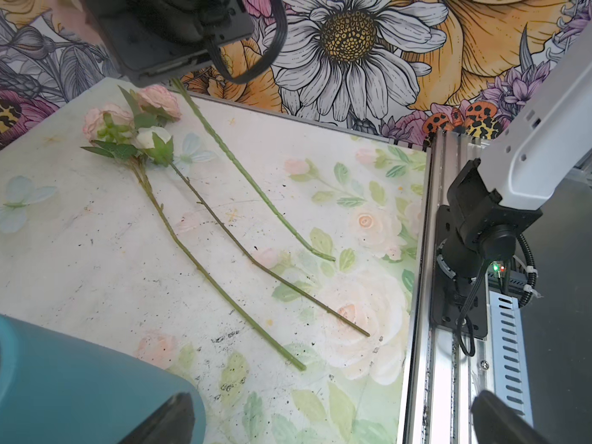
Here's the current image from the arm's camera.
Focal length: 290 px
Does the stem at (265, 199) fall short of being as close to the camera as the blue vase at (64, 395)?
yes
Suppose the stem at (265, 199) gets towed away from the blue vase at (64, 395). Which side of the stem at (265, 199) is at the front, left or right?
right
After turning the image 90 degrees counterclockwise, is the blue vase at (64, 395) above or below the stem at (265, 199)?
below
With focus locked on the stem at (265, 199), does the blue vase at (64, 395) sit behind the focus or in front of the focus?
in front of the focus
